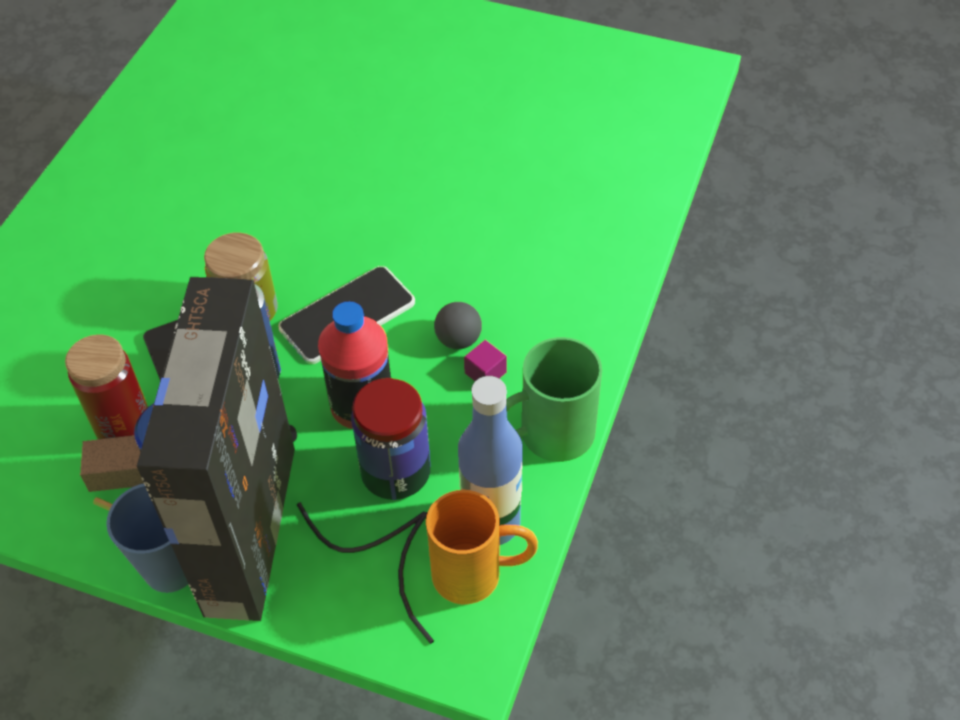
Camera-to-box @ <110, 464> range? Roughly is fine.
130 centimeters
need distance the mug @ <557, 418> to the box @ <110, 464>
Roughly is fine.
46 centimeters
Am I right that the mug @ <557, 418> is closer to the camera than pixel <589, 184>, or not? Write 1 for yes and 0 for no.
1
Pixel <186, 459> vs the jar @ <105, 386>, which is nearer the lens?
Pixel <186, 459>
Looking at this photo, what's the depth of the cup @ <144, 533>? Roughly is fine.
125 centimeters
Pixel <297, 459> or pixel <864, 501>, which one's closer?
Pixel <297, 459>
